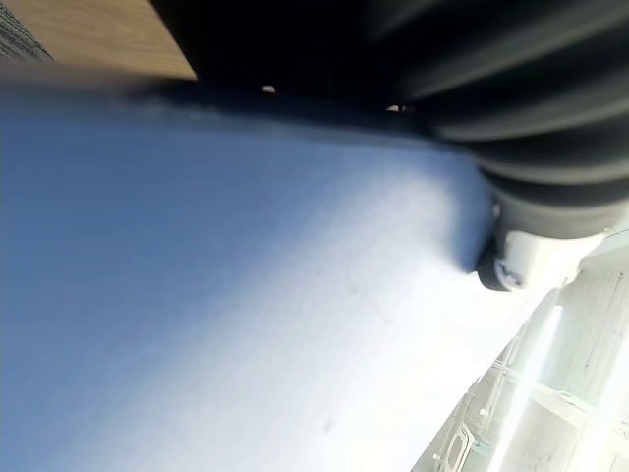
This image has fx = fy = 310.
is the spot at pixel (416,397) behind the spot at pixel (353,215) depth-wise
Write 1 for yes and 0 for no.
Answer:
1
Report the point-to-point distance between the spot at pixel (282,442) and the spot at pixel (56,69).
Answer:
10.1 centimeters
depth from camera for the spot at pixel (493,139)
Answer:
8.9 centimeters
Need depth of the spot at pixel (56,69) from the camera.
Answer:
4.8 centimeters
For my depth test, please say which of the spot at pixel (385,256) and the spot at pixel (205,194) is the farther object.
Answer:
The spot at pixel (385,256)
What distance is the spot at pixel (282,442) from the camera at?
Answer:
9.3 centimeters
